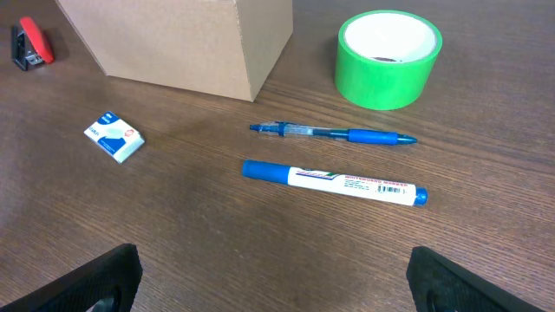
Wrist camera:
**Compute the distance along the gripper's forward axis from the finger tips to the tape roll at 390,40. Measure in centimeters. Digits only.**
24.4

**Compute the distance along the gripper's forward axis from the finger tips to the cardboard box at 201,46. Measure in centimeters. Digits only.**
19.1

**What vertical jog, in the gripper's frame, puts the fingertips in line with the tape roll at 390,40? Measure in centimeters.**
up by 5.9

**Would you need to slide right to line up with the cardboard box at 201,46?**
no

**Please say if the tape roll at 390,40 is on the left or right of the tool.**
right

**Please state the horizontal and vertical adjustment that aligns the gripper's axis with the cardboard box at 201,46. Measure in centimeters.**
left by 6.6, up by 5.6

